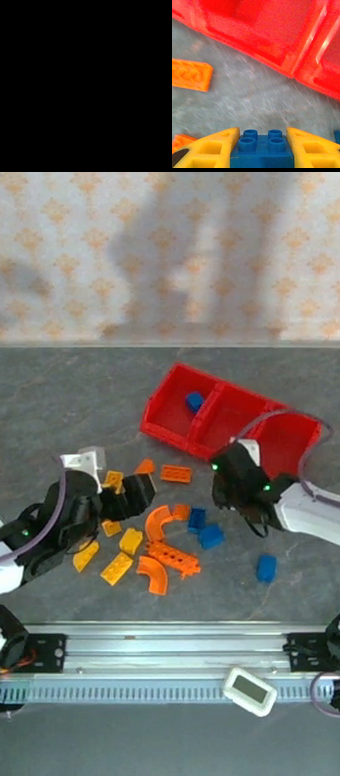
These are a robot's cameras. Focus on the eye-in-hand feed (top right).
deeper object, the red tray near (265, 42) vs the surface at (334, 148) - The red tray near (265, 42)
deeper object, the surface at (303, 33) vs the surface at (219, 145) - The surface at (303, 33)
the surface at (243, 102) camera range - 16.2 centimetres
